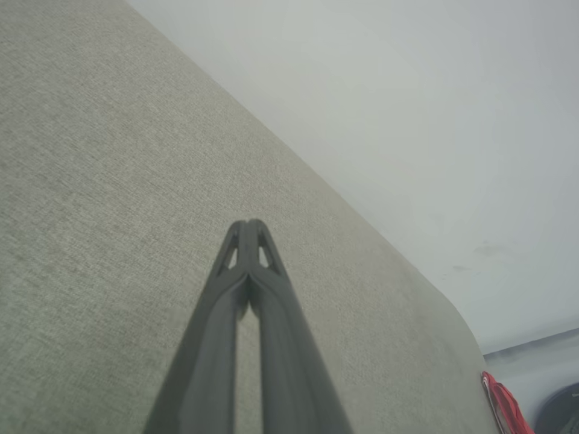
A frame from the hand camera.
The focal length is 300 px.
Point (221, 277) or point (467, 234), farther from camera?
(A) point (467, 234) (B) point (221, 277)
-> (A)
